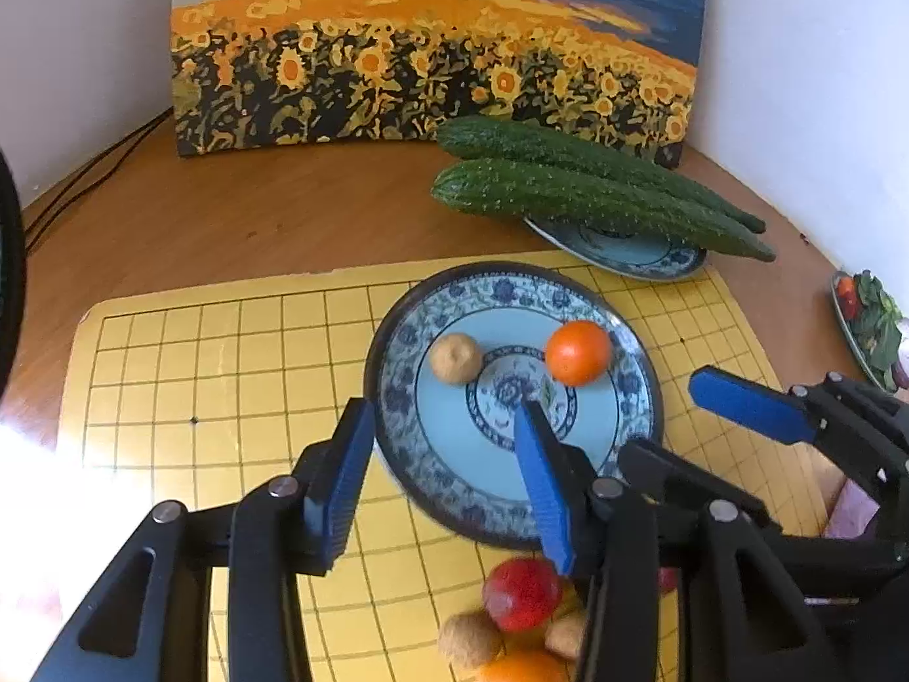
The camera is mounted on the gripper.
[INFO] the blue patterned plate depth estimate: 0.157 meters.
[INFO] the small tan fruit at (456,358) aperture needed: 0.024 meters.
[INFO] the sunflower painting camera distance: 0.252 meters.
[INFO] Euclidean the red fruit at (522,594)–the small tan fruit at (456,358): 0.102 meters.
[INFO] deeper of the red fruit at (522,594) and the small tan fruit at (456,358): The small tan fruit.
